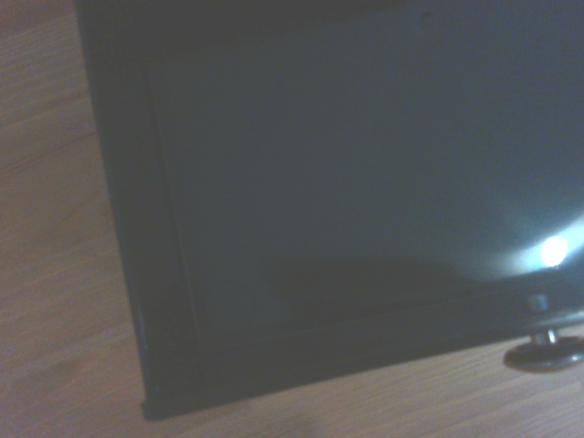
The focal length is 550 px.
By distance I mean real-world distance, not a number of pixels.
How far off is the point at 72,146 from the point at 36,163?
0.71 inches

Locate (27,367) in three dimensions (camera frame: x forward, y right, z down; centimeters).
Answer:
(24.1, -11.3, 6.2)

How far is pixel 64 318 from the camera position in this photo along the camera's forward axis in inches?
9.62

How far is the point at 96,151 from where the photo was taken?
255 millimetres

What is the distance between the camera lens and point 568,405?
0.24 m

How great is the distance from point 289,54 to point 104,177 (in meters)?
0.10

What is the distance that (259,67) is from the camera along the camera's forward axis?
0.26 metres

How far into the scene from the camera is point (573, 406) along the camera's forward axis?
241 millimetres

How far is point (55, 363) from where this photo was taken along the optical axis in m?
0.24

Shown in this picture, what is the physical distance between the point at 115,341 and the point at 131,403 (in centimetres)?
2.7

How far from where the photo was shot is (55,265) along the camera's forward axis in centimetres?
24.8

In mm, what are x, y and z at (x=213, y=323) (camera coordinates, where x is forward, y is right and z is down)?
(245, -34, 43)

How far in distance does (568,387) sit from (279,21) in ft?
0.69

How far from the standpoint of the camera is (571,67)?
0.861 feet
